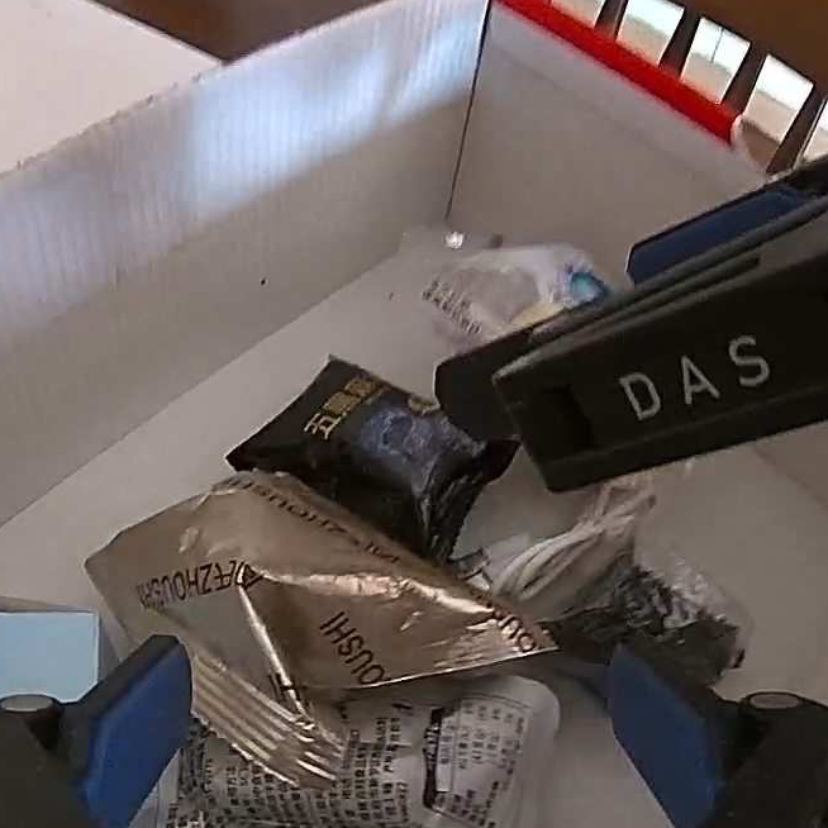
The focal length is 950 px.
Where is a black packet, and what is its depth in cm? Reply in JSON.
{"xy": [388, 445], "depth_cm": 25.3}
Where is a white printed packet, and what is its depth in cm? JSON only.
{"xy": [362, 812], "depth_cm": 19.7}
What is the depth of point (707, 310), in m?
0.106
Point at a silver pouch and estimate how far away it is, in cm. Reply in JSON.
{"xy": [312, 596], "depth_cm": 19.9}
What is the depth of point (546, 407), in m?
0.129
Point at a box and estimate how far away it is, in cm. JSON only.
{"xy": [33, 293], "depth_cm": 21.6}
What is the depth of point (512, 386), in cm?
13.0
